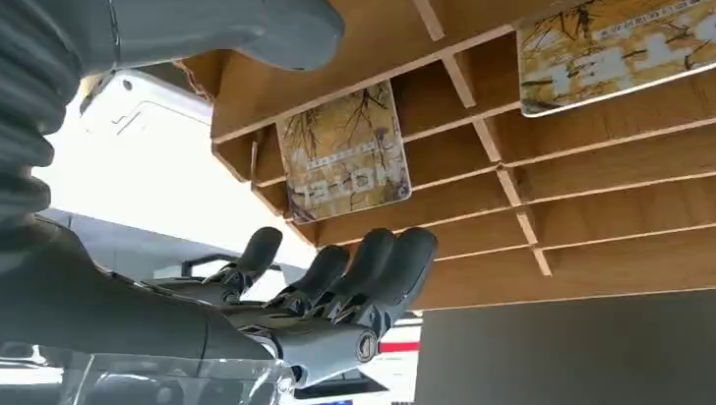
**So how far away from us is the card at column 344, row 153 in this picture?
A. 7.8 cm
B. 15.9 cm**
B.

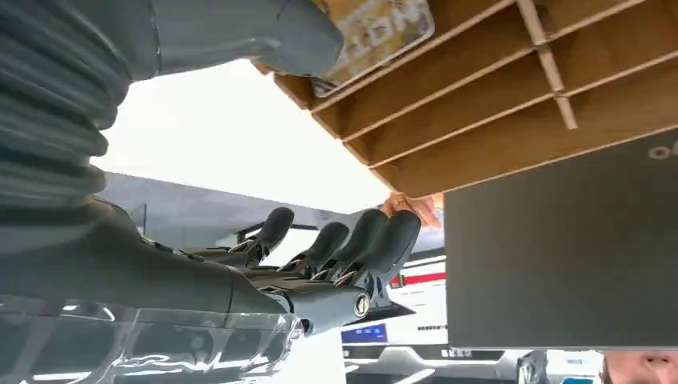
**So how far away from us is the card at column 383, row 28 in this picture?
A. 19.6 cm
B. 7.9 cm
C. 12.4 cm**
C.

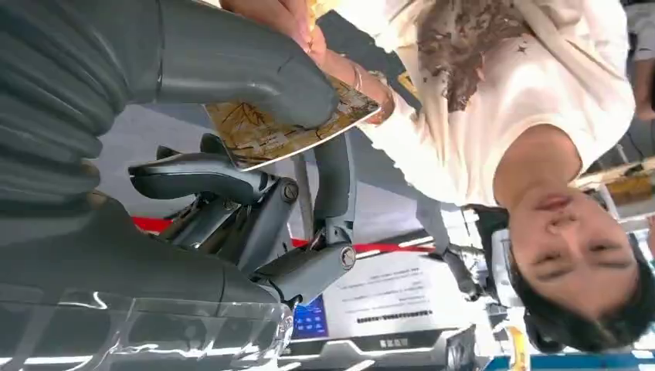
**So how far away from us is pixel column 615, row 56 in this picture?
A. 128.7 cm
B. 59.4 cm
C. 27.4 cm**
B.

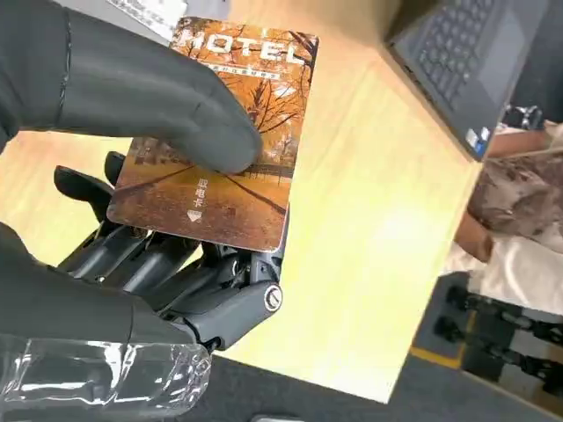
**So how far away from us is pixel column 326, row 168 in this picture?
A. 62.2 cm
B. 39.7 cm**
B.

